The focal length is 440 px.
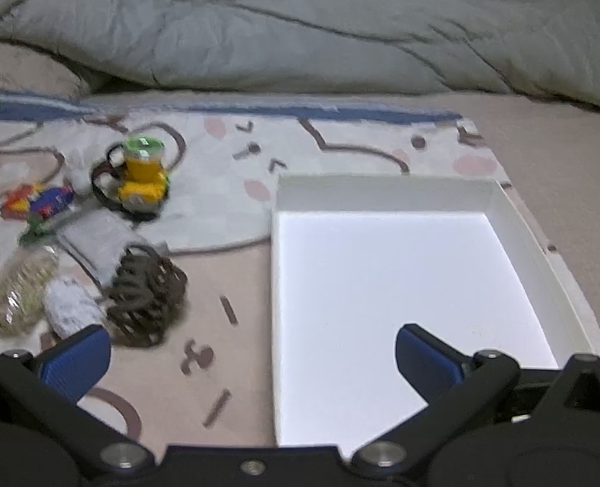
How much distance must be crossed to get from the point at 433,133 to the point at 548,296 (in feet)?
1.132

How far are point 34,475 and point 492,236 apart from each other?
52.9 centimetres

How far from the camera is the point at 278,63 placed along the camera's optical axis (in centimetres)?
75.8

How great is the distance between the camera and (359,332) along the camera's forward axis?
395 mm

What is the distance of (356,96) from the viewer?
2.576ft

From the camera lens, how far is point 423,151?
631mm

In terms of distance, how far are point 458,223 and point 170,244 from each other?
0.340 meters

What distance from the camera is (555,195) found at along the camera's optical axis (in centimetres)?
59.0

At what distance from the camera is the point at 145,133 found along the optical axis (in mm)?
601

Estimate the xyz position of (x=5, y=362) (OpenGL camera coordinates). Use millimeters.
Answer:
(-61, -26, -75)

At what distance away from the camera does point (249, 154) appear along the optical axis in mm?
591

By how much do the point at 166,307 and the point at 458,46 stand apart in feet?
2.453

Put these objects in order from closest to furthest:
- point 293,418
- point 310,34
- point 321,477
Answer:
point 321,477 < point 293,418 < point 310,34

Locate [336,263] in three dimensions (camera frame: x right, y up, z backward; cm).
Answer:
(3.8, -2.1, -45.8)

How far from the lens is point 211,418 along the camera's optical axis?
0.322m

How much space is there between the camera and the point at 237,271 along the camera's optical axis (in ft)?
1.456

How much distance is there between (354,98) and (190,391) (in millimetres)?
614

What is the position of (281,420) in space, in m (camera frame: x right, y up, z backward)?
(-0.012, -0.139, -0.328)

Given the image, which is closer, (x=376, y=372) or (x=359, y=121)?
(x=376, y=372)

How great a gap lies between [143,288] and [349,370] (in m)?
0.187

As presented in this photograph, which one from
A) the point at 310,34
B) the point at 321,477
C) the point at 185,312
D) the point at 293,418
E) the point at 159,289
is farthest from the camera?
the point at 310,34

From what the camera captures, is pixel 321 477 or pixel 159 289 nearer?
pixel 321 477
